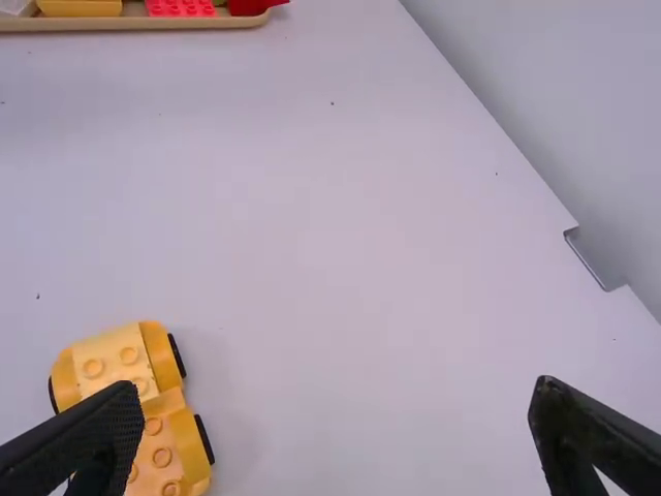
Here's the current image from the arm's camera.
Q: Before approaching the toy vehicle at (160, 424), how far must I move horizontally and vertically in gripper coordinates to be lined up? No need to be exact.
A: left by 3 in; down by 4 in
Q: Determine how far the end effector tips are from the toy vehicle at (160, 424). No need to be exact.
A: 6 in
